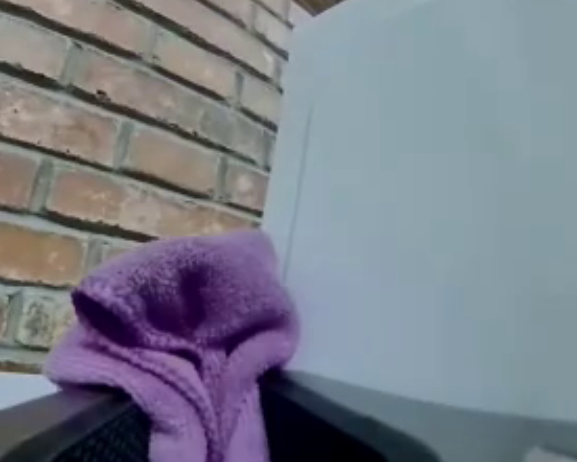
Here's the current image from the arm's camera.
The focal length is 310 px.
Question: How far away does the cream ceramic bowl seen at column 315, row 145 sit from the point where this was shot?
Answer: The camera can't see the cream ceramic bowl from here.

Question: The spot at column 331, row 389 or the spot at column 220, row 53, which one's closer?
Answer: The spot at column 331, row 389

Question: From the spot at column 65, row 318, how far is the purple cloth seen at column 193, row 354?
Answer: About 22.6 cm

Question: Which has the larger distance to the camera, the spot at column 159, row 132 or the spot at column 30, row 394?
Answer: The spot at column 159, row 132

